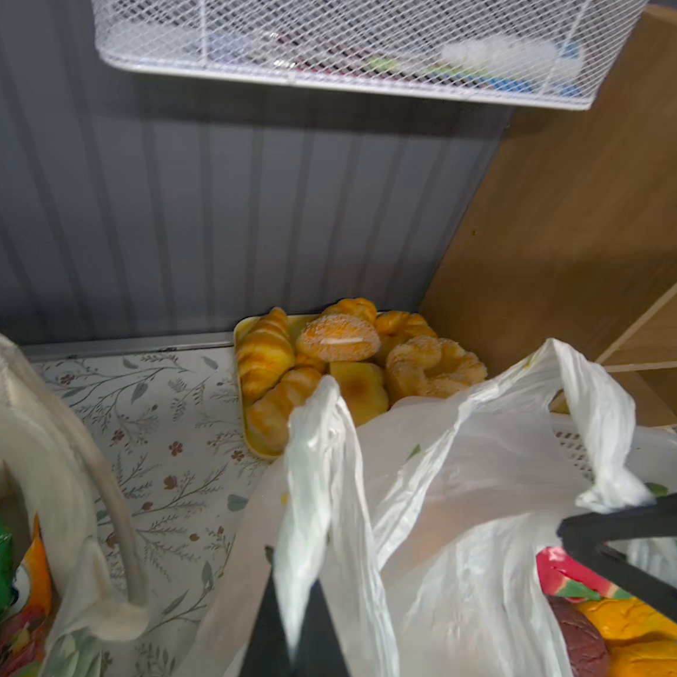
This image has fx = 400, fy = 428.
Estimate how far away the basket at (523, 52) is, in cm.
29.8
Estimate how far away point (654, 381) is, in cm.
60.9
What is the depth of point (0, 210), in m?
0.428
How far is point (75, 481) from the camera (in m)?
0.215
